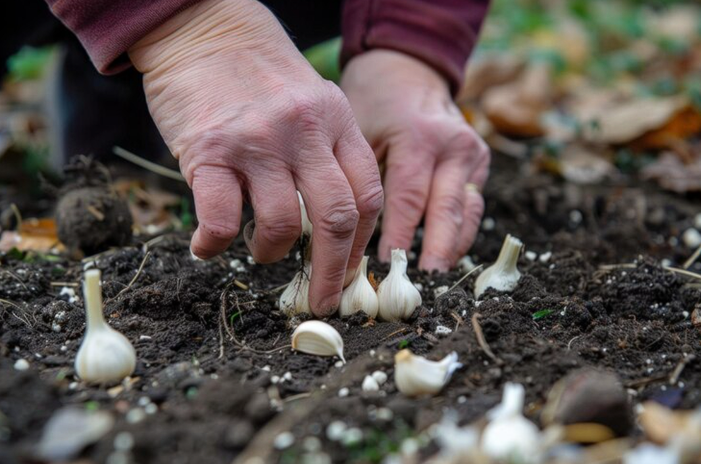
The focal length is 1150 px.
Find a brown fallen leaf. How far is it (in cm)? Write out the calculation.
Pixel: (631, 119)
Edge pixels: (583, 133), (687, 102)
Size in pixels = sqrt((687 - 583)^2 + (133 - 102)^2) = 109 px
True size ≈ 8.6 cm
Distance = focal length * true size / size in pixels = 1150 * 8.6 / 109 = 90.7 cm
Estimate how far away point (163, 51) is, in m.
0.563
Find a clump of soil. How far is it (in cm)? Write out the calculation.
Pixel: (91, 210)
Edge pixels: (79, 157), (100, 251)
Size in pixels = sqrt((100 - 79)^2 + (251 - 157)^2) = 96 px
True size ≈ 5.4 cm
Distance = focal length * true size / size in pixels = 1150 * 5.4 / 96 = 64.7 cm
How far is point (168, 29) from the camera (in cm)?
56.4
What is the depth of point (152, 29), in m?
0.562
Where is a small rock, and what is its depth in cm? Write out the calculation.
Pixel: (589, 401)
Edge pixels: (548, 396), (630, 407)
Size in pixels = sqrt((630 - 548)^2 + (407 - 396)^2) = 83 px
True size ≈ 3.3 cm
Distance = focal length * true size / size in pixels = 1150 * 3.3 / 83 = 45.7 cm
